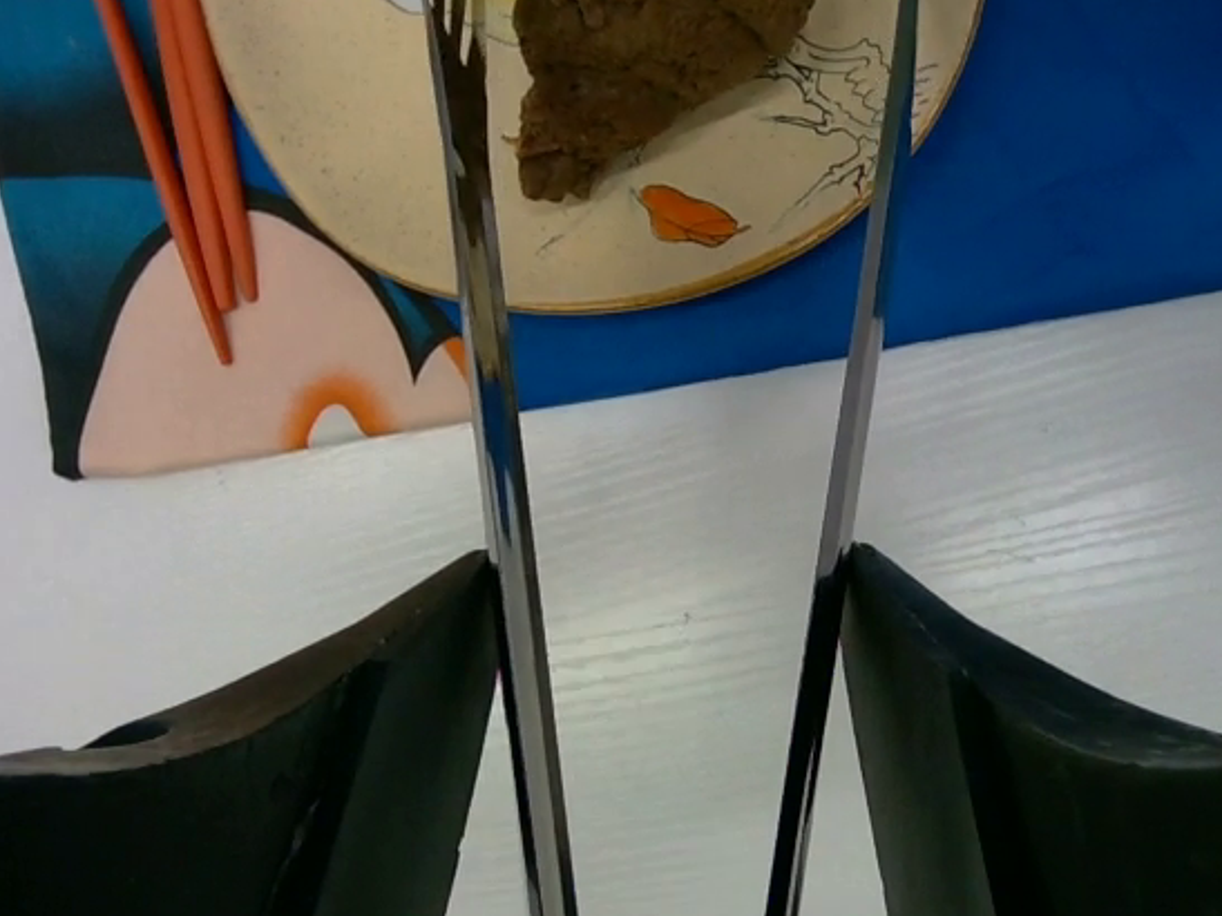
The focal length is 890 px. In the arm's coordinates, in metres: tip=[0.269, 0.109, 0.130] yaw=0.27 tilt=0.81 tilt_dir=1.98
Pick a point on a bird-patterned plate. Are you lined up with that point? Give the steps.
Bird-patterned plate: pixel (758, 175)
Where the gripper would land, going straight down: (739, 497)
Error right in the image ~ 0.008 m
Error up in the image ~ 0.085 m
Image right, in the arm's axes = (cos(yaw), sin(yaw)) = (cos(0.27), sin(0.27)) = (0.964, 0.267)
Image up, in the arm's axes = (-sin(yaw), cos(yaw)) = (-0.267, 0.964)
Move = error right * image right + error up * image up = 0.008 * (0.964, 0.267) + 0.085 * (-0.267, 0.964) = (-0.015, 0.084) m
New position = tip + move = (0.269, 0.109) + (-0.015, 0.084) = (0.254, 0.193) m
Distance to move = sqrt((-0.015)**2 + 0.084**2) = 0.085 m
Lined up (within 0.02 m)? 0.085 >= 0.02, so no
